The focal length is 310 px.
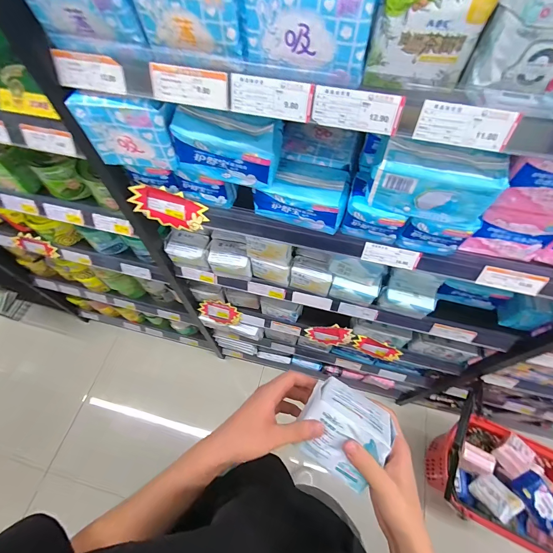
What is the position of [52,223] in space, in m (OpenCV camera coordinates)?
(-0.652, -0.153, 0.892)

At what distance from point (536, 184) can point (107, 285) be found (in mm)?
1307

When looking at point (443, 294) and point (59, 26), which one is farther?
point (443, 294)

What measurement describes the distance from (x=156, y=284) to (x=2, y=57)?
0.740 m

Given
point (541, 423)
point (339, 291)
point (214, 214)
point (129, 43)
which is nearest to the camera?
point (129, 43)

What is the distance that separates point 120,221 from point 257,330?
569mm

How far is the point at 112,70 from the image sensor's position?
384mm

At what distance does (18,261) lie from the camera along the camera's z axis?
1247 millimetres

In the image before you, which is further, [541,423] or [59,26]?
[541,423]

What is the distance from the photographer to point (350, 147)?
540 millimetres

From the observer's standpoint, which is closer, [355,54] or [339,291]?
[355,54]

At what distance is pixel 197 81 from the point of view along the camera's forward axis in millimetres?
361

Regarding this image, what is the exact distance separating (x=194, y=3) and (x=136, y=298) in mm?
1160

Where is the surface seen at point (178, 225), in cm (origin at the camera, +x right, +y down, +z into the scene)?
(-19.9, -10.3, 62.3)

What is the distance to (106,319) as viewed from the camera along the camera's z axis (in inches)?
64.47

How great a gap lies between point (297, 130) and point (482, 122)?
319 mm

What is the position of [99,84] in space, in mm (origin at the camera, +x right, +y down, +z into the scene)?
(-235, -255, 408)

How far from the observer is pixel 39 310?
5.023 ft

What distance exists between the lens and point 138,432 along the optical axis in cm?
163.6

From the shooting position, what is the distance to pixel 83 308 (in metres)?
1.613

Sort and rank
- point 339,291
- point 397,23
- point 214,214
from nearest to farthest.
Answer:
point 397,23
point 214,214
point 339,291

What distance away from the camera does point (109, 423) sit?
159.8 cm

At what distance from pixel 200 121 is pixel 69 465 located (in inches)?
71.36
